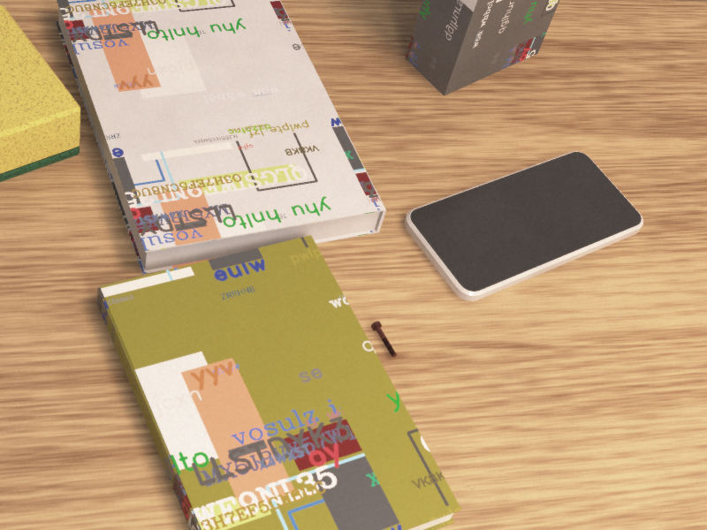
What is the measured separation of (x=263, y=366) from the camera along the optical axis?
24.21 inches

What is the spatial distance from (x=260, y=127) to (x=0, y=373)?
0.214m

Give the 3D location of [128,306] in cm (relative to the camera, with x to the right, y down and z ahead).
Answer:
(-11.7, 2.2, 62.1)

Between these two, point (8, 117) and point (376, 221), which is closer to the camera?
point (8, 117)

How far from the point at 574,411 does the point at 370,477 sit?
5.26 inches

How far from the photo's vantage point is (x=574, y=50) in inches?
33.51

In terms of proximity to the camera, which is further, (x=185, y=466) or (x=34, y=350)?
(x=34, y=350)

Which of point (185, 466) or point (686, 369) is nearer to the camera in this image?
point (185, 466)

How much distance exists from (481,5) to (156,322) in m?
0.288

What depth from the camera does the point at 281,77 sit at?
2.439ft

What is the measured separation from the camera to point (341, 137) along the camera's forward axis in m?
0.721

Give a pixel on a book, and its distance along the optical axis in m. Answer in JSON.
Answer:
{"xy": [271, 397], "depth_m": 0.604}

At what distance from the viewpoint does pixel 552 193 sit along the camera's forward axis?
0.745 meters

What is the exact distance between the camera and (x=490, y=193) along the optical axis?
0.735 metres

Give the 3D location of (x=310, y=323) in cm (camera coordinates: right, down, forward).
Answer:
(-2.3, 3.1, 63.8)

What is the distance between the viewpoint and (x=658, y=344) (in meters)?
0.696

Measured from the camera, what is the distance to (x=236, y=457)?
1.900ft

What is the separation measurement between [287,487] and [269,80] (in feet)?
0.905
